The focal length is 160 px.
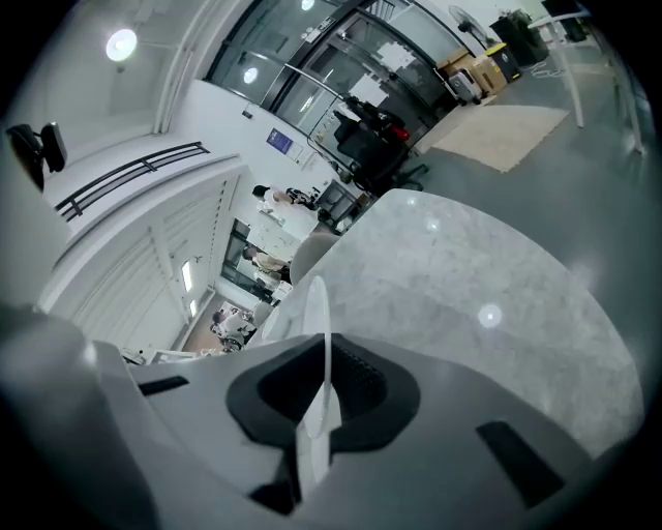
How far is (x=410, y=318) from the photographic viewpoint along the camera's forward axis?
5.68 inches

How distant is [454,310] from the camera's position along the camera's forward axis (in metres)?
0.110

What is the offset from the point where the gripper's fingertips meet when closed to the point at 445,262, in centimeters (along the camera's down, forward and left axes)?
(-5.0, 3.5, -12.7)

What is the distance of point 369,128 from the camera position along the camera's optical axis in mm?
1626

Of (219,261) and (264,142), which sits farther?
(219,261)

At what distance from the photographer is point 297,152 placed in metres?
2.455

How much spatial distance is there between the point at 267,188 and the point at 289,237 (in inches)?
45.89

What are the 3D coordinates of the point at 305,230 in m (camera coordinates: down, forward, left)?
(-0.435, 2.291, 0.358)

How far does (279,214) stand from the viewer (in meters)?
2.206

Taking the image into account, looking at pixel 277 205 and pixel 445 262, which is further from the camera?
pixel 277 205

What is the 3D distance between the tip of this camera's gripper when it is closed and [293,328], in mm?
312

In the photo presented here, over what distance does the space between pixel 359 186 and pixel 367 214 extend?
2.602 m

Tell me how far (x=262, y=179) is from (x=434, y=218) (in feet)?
11.181

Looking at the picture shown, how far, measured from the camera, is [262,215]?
2.925 metres

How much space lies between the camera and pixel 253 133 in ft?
7.392

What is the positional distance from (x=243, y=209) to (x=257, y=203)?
1.469ft

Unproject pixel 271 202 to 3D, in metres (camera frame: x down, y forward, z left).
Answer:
(-0.825, 2.110, 0.839)

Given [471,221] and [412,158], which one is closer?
[471,221]

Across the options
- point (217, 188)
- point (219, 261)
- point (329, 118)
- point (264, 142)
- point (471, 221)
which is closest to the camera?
point (471, 221)

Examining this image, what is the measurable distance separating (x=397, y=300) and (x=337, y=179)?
293.2 cm

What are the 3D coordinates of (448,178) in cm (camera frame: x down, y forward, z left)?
(-79.1, 121.2, -116.0)

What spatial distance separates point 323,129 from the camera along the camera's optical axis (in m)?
2.181

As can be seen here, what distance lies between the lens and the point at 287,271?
2545mm

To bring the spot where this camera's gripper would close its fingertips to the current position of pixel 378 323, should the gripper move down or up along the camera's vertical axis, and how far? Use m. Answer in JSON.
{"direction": "down", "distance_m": 0.024}

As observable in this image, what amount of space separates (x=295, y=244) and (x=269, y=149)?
195.1cm

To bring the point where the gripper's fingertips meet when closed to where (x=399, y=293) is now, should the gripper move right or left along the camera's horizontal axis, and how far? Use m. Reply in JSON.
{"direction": "right", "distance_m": 0.090}

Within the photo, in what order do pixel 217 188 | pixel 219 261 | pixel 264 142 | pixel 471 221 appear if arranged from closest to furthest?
1. pixel 471 221
2. pixel 264 142
3. pixel 217 188
4. pixel 219 261
